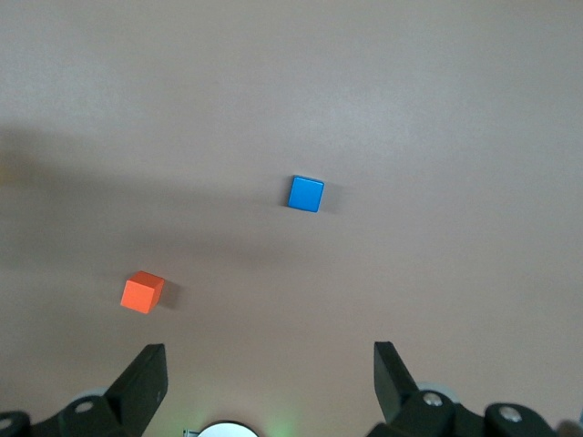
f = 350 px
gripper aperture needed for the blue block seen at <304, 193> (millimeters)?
53 mm
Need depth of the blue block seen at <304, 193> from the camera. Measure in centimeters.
56.9 cm
